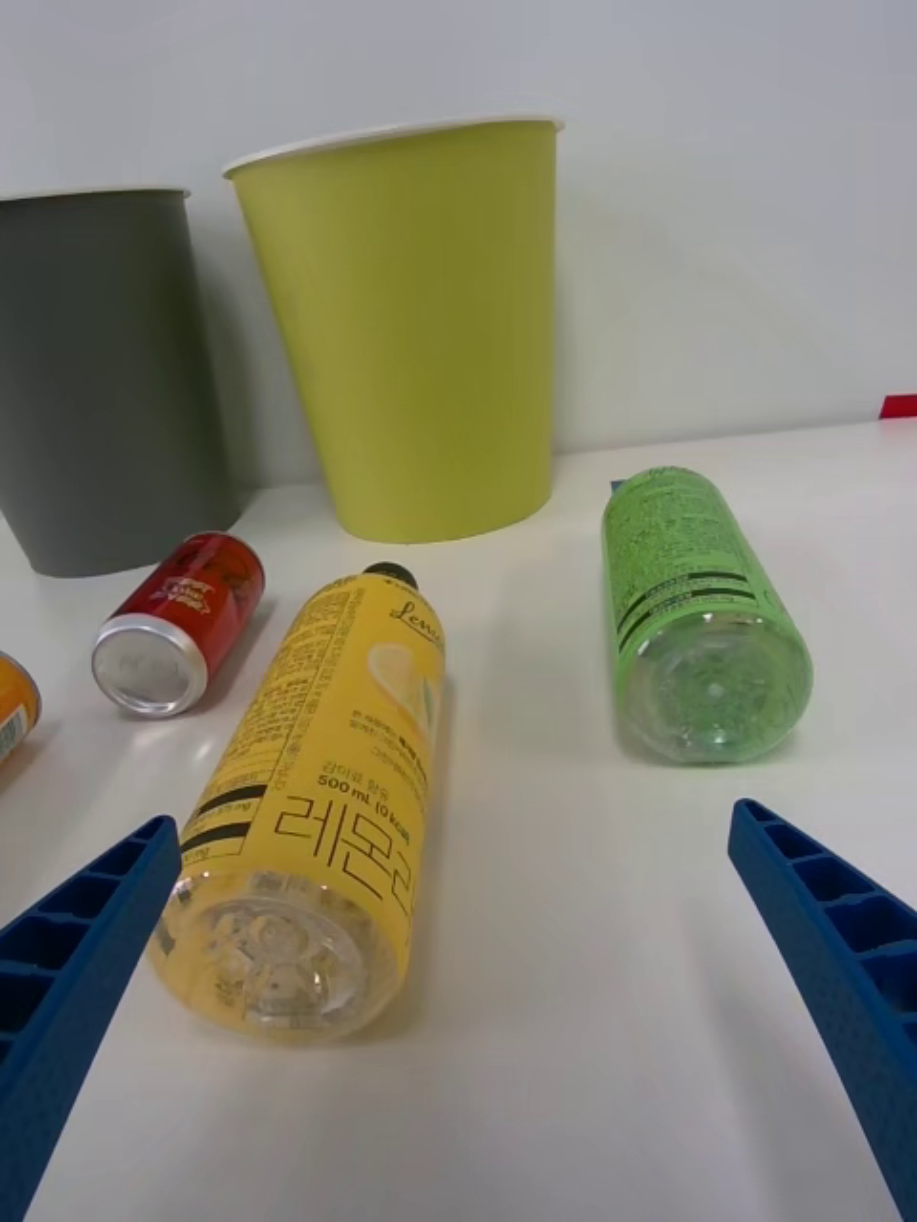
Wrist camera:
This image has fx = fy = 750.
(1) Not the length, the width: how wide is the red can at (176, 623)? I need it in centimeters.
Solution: Probably around 5.1 cm.
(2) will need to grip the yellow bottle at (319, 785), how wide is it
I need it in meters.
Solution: About 0.059 m across.
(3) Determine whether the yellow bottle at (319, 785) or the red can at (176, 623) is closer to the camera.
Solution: I'd say the yellow bottle.
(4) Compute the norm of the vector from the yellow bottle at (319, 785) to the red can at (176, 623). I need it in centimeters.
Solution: I get 17.1 cm.
